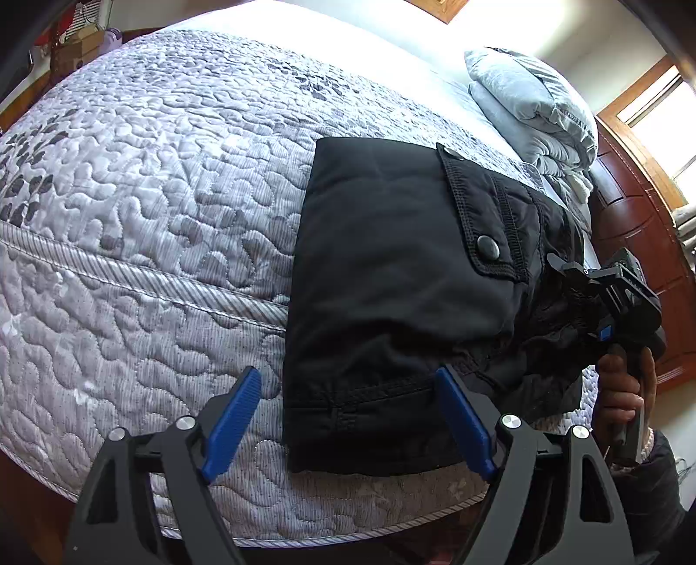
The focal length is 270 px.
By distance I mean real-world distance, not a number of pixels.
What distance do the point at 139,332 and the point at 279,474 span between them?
0.094 meters

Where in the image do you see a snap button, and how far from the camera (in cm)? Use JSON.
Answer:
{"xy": [488, 246], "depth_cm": 12.8}

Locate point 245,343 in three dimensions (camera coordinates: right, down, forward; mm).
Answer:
(-49, 29, 120)

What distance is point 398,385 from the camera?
0.102 meters

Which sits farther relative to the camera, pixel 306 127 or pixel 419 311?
pixel 306 127

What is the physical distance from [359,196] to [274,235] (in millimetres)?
54

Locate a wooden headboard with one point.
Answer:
[630, 217]

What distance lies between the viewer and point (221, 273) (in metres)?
0.128

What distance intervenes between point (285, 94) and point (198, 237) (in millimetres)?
221

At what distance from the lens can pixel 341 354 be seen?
0.104 m

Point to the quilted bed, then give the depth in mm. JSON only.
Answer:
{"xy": [152, 195], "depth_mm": 120}

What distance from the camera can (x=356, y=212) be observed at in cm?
13.0

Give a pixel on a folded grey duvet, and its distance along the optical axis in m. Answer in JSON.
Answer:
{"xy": [535, 104], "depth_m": 0.598}

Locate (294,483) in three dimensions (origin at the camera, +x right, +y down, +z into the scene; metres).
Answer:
(-0.025, 0.094, 0.097)

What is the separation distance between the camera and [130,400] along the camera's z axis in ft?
0.260

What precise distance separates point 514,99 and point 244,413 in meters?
1.114

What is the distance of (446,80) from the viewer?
2.655 ft

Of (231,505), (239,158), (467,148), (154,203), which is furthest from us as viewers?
(467,148)

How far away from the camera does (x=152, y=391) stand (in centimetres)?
8.8

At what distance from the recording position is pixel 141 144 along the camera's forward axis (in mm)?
130

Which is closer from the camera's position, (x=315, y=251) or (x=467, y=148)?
(x=315, y=251)
